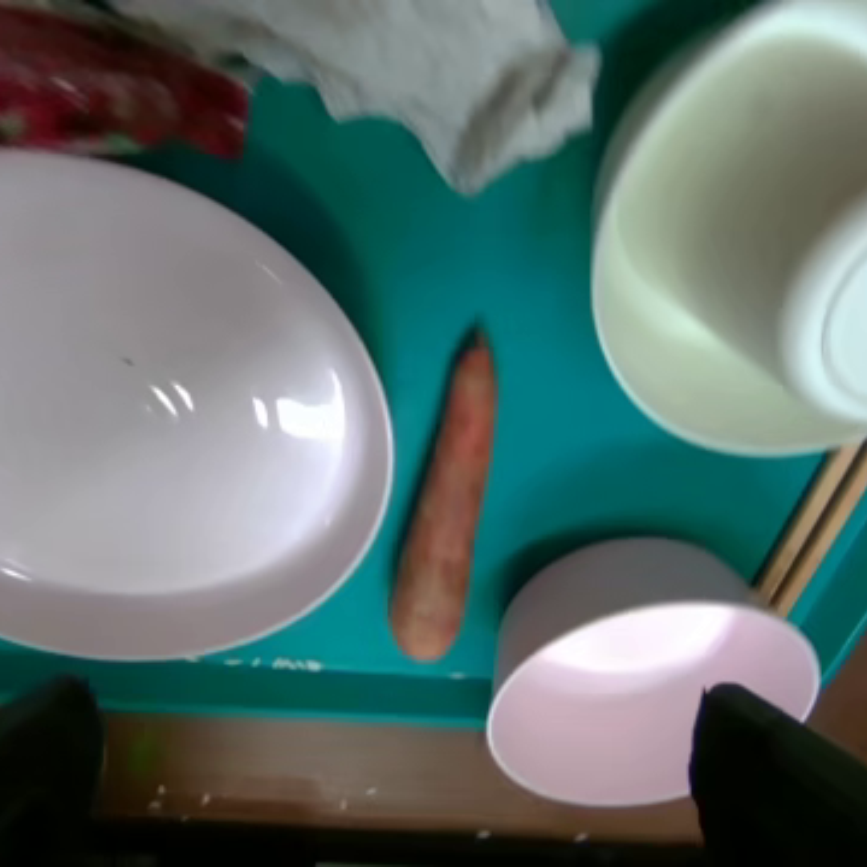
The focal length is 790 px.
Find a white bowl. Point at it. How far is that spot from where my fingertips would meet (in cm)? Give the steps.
Where the fingertips would meet: pixel (392, 712), depth ≈ 9.5 cm
White bowl: pixel (699, 634), depth ≈ 32.7 cm
Forward = object depth − fingertip depth = 32.7 − 9.5 = 23.2 cm
Right of the fingertips ≈ 12.6 cm
Down from the fingertips ≈ 5.0 cm
Straight-line distance = √(forward² + right² + down²) = √(23.2² + 12.6² + 5.0²) = 26.9 cm
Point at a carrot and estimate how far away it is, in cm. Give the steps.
Pixel: (441, 531)
Edge pixels: (423, 490), (479, 501)
Size in pixels = √((479 − 423)² + (501 − 490)²) = 57 px
Real size ≈ 1.9 cm
Distance = focal length × real size / size in pixels = 790 × 1.9 / 57 = 26.3 cm
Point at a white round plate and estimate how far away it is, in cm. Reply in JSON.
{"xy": [73, 405], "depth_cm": 24.8}
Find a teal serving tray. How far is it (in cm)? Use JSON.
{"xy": [432, 261], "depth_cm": 23.1}
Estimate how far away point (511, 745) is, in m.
0.303
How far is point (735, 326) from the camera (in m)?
0.169
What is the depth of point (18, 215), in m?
0.208
